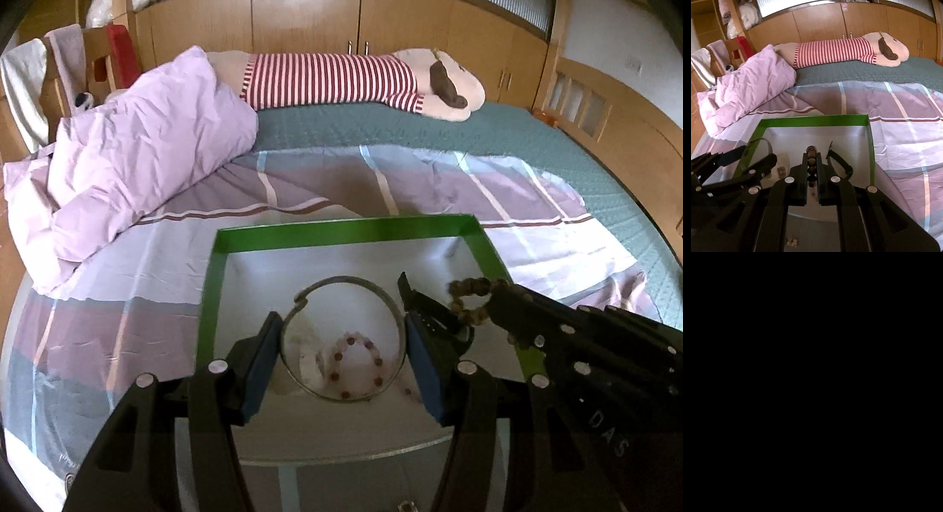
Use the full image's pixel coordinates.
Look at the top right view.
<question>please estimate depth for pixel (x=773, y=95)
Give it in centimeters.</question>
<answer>50.0 cm</answer>
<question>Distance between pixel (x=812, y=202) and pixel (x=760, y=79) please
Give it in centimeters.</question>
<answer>49.9 cm</answer>
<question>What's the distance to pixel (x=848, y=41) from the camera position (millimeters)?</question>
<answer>625 mm</answer>
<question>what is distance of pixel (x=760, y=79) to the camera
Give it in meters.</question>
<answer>0.455 m</answer>
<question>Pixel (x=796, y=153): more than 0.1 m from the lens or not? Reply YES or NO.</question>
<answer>YES</answer>
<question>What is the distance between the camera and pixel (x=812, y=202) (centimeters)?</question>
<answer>19.3 cm</answer>
